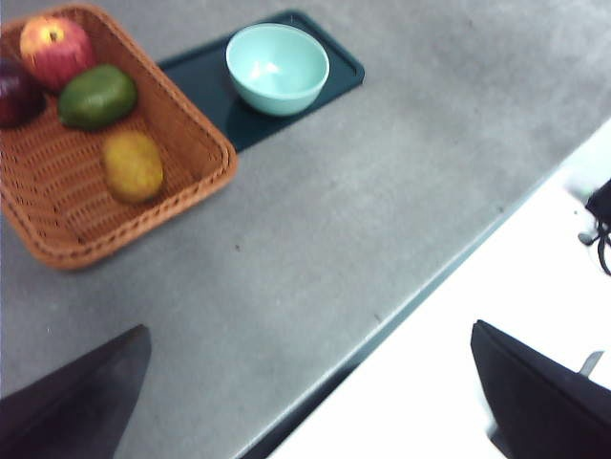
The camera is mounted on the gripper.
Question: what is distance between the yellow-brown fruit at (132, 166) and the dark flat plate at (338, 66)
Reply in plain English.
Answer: The Euclidean distance from the yellow-brown fruit at (132, 166) to the dark flat plate at (338, 66) measures 330 mm.

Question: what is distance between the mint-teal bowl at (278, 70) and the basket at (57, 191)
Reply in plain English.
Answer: The Euclidean distance from the mint-teal bowl at (278, 70) to the basket at (57, 191) measures 300 mm.

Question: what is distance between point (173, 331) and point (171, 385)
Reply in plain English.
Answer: The Euclidean distance from point (173, 331) to point (171, 385) measures 47 mm.

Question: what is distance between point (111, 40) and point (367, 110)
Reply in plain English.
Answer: The Euclidean distance from point (111, 40) to point (367, 110) measures 315 mm.

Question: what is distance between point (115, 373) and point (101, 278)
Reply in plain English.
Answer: The Euclidean distance from point (115, 373) to point (101, 278) measures 340 mm.

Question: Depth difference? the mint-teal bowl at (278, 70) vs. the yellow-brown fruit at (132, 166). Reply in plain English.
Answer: Subtracting the depth of the yellow-brown fruit at (132, 166) from that of the mint-teal bowl at (278, 70) gives 158 mm.

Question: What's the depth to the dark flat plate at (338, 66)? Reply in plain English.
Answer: From where the picture was taken, the dark flat plate at (338, 66) is about 604 mm away.

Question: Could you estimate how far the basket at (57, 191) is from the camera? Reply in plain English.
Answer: The camera sees the basket at (57, 191) at a depth of 433 mm.

